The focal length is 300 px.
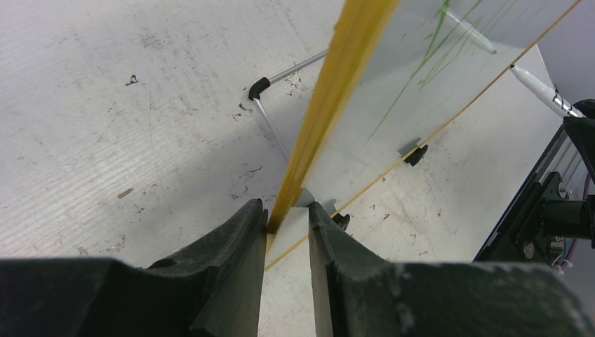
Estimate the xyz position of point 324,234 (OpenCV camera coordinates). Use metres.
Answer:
(0.009, 0.020, 0.097)

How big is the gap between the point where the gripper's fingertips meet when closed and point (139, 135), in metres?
0.163

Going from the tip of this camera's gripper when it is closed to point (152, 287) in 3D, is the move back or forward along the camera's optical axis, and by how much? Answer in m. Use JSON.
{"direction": "back", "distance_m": 0.107}

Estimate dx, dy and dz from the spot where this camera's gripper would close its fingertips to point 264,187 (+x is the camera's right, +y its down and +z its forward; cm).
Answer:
(-2.5, -0.3, 14.4)

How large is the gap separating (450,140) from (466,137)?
3.9 cm

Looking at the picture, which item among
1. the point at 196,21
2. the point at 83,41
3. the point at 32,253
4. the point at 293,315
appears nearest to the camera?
the point at 32,253

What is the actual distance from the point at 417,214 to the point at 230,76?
0.925 ft

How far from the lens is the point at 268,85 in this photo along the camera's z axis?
0.300 meters

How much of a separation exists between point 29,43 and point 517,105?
25.90 inches

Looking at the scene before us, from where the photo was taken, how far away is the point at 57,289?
32mm

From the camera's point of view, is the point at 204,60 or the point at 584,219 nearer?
the point at 204,60

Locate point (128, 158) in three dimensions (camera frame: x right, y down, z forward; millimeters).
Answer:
(-134, -11, 241)

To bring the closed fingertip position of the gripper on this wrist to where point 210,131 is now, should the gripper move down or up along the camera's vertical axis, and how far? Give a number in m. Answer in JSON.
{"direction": "up", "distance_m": 0.053}

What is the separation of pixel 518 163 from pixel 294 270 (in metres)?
0.451

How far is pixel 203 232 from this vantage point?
0.264 meters

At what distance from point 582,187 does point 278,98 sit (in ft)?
2.246

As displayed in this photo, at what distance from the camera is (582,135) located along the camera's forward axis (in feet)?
0.718

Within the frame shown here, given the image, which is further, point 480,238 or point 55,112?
point 480,238

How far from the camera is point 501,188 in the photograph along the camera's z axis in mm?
485

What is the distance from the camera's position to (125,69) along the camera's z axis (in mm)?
245

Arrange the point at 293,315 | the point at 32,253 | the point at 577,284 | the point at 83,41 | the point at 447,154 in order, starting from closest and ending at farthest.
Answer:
the point at 32,253, the point at 83,41, the point at 293,315, the point at 447,154, the point at 577,284

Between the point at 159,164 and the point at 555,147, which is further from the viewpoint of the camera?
the point at 555,147

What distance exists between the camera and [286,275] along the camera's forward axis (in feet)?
0.977

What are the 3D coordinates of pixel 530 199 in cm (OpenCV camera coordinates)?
(40.3, 4.6, 51.5)

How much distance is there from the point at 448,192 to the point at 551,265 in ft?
0.936

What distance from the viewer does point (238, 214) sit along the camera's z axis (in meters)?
0.119

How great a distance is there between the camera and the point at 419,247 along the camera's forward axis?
388 millimetres
